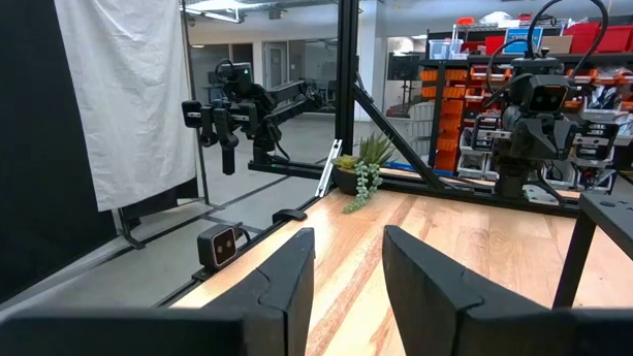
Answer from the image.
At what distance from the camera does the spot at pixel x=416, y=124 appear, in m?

2.67 m

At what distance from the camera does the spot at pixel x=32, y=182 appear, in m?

1.57 m

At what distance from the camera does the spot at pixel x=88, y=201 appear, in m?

1.83 m

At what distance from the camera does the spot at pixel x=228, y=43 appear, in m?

4.62 m

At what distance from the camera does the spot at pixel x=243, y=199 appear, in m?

2.82 m

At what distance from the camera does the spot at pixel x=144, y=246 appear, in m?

2.04 m

